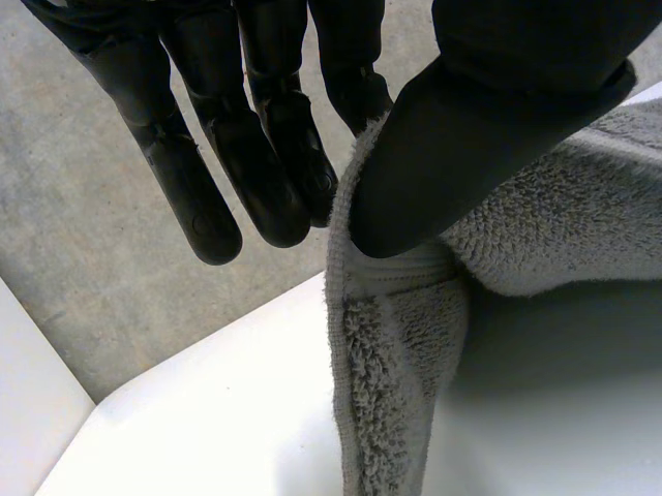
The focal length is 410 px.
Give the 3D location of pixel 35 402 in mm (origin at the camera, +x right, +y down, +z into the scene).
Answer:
(-364, 186, 495)

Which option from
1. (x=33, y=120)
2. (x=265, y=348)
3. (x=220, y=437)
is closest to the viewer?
(x=220, y=437)

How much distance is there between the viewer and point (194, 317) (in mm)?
622

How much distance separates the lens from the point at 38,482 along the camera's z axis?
1.431 ft

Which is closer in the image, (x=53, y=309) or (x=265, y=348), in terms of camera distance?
(x=265, y=348)

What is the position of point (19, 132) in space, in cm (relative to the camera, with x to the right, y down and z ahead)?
(-41.9, -15.9, 53.8)

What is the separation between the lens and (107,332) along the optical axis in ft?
1.962

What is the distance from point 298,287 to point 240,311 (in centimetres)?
9.8

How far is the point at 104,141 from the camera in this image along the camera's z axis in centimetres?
56.2

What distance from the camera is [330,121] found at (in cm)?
62.4

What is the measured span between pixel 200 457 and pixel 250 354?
154mm

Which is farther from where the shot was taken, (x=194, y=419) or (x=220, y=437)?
(x=194, y=419)

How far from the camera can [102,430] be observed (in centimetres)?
48.5

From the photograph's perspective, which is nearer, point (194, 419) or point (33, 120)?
point (194, 419)

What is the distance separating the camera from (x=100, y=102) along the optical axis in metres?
0.554

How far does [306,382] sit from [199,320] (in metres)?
0.330

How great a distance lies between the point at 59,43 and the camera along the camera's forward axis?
1.755 ft

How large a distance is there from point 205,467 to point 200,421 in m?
0.079

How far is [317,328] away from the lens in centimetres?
44.9

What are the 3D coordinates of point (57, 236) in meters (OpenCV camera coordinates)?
(-0.386, -0.022, 0.566)

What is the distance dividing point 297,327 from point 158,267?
0.840ft

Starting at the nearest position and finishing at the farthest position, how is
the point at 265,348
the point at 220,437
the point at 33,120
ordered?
the point at 220,437, the point at 265,348, the point at 33,120

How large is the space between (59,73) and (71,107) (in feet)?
0.147
